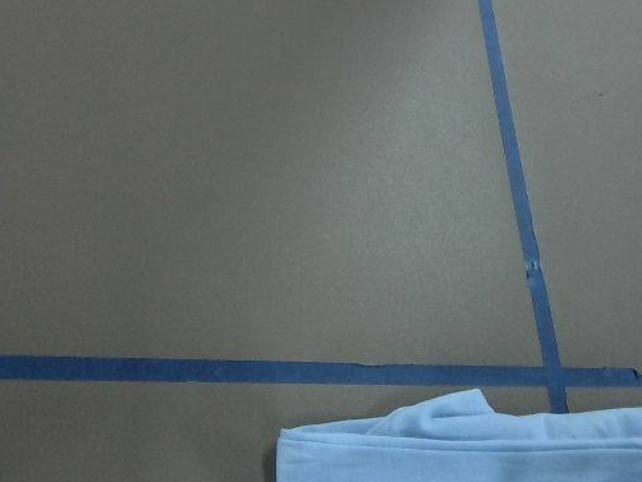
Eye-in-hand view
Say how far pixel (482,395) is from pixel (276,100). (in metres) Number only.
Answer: 0.191
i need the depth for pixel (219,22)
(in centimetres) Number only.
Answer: 35.0
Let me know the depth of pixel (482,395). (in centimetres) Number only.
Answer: 28.4
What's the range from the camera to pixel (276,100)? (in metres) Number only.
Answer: 0.334
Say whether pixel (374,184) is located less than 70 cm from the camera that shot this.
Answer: Yes.
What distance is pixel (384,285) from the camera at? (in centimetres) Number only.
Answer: 29.9
